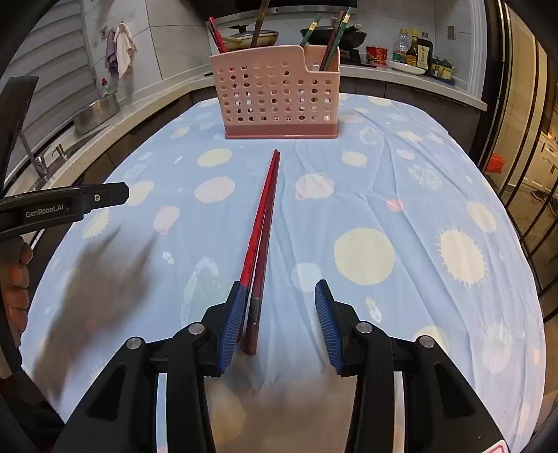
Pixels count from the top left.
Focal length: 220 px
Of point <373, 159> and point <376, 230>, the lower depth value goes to point <376, 230>.
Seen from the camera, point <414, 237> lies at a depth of 16.9cm.
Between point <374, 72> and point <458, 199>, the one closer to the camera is point <458, 199>.
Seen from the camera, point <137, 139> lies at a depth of 51.7cm.
